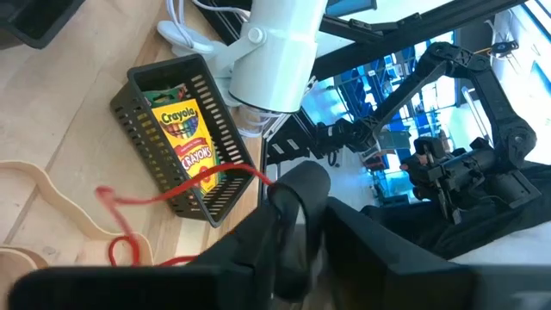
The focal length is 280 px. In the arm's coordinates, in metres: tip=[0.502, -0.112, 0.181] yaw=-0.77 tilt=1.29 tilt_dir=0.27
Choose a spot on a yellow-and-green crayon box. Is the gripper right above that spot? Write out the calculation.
Yellow-and-green crayon box: pixel (186, 137)
Where the gripper would land: (52, 267)
Error right in the picture ≈ 0.051 m
Error up in the picture ≈ 0.134 m
Picture right, in the arm's axes = (cos(yaw), sin(yaw)) = (cos(-0.77), sin(-0.77)) = (0.718, -0.696)
Picture up, in the arm's axes = (-sin(yaw), cos(yaw)) = (0.696, 0.718)
Move = error right · picture right + error up · picture up = 0.051 · (0.718, -0.696) + 0.134 · (0.696, 0.718) = (0.130, 0.061) m
Goal = tip + move = (0.502, -0.112) + (0.130, 0.061) = (0.632, -0.051) m
Length of the move = √(0.130² + 0.061²) = 0.144 m
Lined up (within 0.02 m)? 0.144 ≥ 0.02, so no
